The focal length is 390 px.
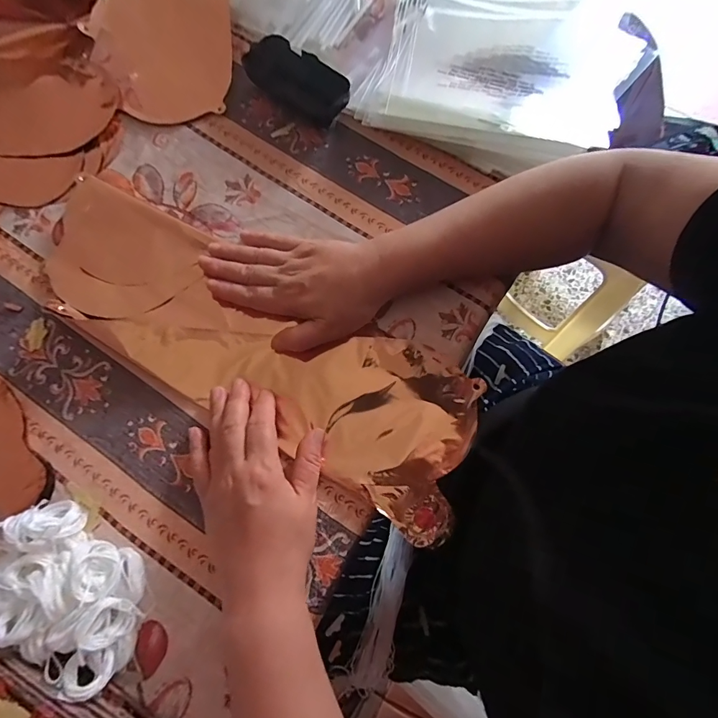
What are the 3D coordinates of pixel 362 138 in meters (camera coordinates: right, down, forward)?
(0.005, -0.219, 0.398)

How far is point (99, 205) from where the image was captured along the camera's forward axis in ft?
1.177

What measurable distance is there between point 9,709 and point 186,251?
33.6 centimetres

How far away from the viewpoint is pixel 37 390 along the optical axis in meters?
0.326

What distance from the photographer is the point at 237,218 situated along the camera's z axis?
14.72 inches

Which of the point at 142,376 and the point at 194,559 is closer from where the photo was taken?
the point at 194,559

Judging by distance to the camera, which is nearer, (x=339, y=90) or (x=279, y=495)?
(x=279, y=495)

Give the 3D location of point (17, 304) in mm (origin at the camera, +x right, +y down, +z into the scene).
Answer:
(-294, -46, 348)

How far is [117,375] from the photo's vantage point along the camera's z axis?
0.331m

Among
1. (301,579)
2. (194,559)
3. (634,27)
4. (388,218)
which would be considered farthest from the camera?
(634,27)

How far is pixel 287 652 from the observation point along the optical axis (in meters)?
0.237

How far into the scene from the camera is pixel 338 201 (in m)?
0.379

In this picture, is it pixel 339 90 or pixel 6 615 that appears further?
pixel 339 90

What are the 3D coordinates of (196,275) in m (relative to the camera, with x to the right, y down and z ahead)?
(-0.144, -0.074, 0.357)

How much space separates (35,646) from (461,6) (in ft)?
2.210

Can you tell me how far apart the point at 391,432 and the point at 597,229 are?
0.225 metres

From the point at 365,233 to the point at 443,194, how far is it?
0.285 feet

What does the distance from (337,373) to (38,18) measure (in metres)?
0.495

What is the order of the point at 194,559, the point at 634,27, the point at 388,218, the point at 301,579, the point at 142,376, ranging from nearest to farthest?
1. the point at 301,579
2. the point at 194,559
3. the point at 142,376
4. the point at 388,218
5. the point at 634,27

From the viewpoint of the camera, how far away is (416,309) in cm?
34.6

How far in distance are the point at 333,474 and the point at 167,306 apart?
0.673ft

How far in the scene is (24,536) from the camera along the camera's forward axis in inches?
10.72

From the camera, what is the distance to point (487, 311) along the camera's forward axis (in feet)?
1.138
